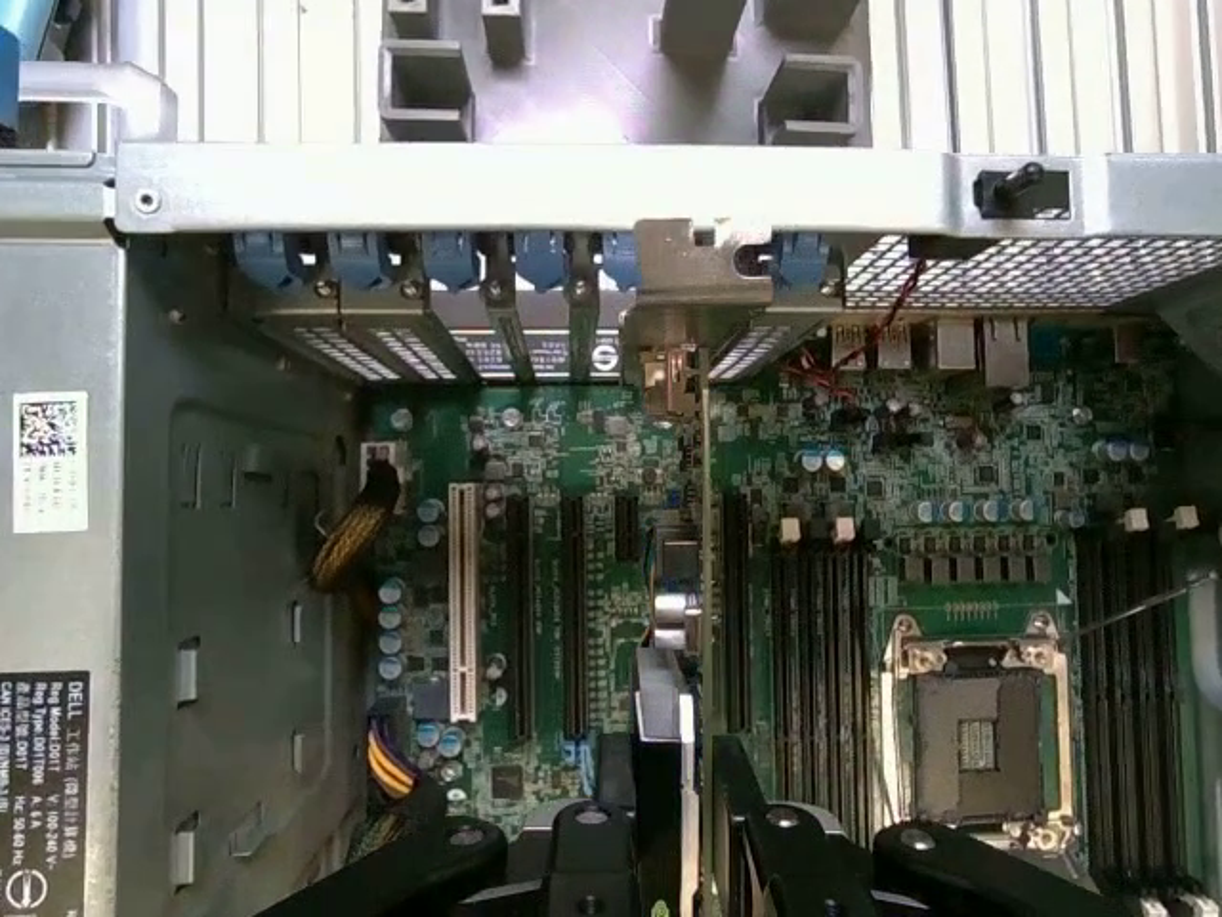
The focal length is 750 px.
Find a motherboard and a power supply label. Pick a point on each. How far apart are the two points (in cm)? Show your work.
Motherboard: pixel (923, 530), depth: about 29.4 cm
Power supply label: pixel (44, 705), depth: about 13.4 cm
Offset in the image plane: about 22.6 cm
Depth offset = 29.4 - 13.4 = 16.0 cm
Total distance = sqrt(offset in the image plane^2 + depth offset^2) = sqrt(22.6^2 + 16.0^2) = 27.7 cm
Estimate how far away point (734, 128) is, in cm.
31.7
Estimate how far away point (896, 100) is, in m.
0.330
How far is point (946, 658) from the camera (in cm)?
29.1
